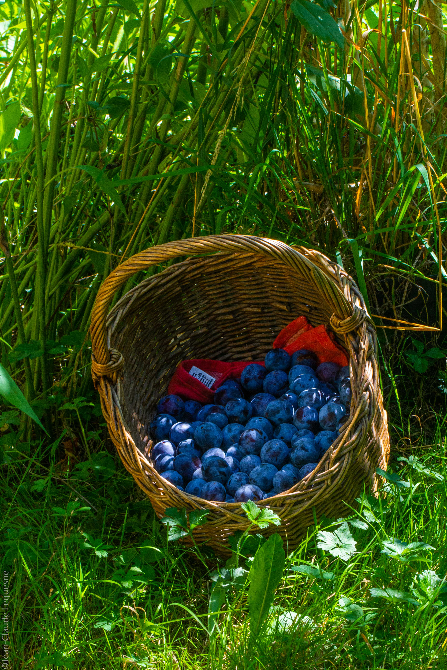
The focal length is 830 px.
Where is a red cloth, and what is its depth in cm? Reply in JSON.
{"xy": [234, 370], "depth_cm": 126.7}
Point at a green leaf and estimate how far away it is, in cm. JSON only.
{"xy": [264, 580], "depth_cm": 86.5}
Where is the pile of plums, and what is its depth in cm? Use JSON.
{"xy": [252, 429], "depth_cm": 111.0}
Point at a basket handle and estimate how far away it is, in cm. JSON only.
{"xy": [200, 248], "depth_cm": 101.4}
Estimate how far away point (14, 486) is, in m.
1.14
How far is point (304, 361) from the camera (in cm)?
119.4
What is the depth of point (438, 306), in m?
1.17
